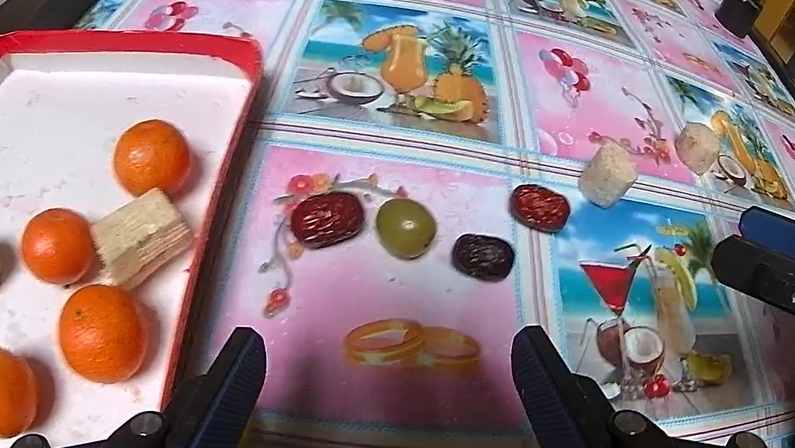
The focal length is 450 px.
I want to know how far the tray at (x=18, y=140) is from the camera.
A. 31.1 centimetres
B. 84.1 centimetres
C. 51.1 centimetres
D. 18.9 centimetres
D
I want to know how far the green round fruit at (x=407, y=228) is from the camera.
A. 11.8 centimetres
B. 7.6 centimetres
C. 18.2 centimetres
C
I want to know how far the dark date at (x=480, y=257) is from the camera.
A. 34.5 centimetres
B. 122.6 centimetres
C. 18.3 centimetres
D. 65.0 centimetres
C
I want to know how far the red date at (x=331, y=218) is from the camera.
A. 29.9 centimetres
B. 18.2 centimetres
B
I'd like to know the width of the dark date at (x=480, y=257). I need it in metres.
0.019 metres.
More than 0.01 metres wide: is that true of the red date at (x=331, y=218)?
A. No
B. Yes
B
